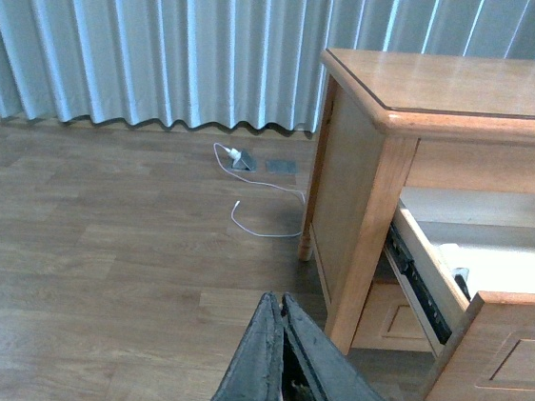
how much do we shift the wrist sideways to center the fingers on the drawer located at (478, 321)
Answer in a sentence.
It's 192 millimetres to the right.

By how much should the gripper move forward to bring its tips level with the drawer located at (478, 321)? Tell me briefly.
154 millimetres ahead.

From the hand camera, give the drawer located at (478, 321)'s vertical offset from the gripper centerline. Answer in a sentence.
That's 147 millimetres down, gripper frame.

